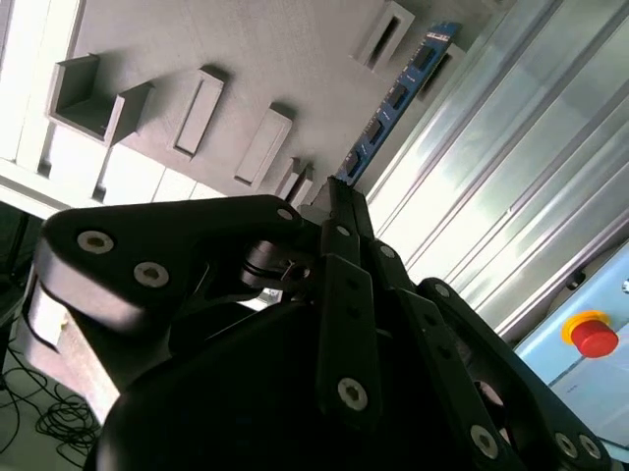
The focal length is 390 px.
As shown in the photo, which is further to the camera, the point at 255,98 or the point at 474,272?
the point at 474,272

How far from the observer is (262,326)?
7.8 centimetres

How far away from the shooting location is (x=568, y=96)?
0.25m

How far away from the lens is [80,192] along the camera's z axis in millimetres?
289

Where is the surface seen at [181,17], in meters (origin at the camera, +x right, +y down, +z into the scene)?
(-0.077, -0.126, 0.225)

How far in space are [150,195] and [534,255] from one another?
12.10 inches

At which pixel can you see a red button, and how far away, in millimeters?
(592,335), 292 millimeters

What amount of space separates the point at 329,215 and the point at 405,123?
0.15m

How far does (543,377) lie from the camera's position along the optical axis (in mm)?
338

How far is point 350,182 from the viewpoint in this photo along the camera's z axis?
6.31 inches

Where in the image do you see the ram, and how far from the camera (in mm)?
(393, 98), 164 mm

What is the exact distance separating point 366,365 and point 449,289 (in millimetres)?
63

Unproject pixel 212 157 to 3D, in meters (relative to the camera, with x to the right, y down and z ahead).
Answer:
(-0.069, -0.052, 0.268)

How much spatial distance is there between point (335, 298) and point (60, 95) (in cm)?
21.3

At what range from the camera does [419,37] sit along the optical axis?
0.757ft

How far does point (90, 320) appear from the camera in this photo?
0.07 m

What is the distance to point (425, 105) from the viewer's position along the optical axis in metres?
0.25

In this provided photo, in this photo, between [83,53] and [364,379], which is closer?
[364,379]

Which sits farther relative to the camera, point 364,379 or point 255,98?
point 255,98
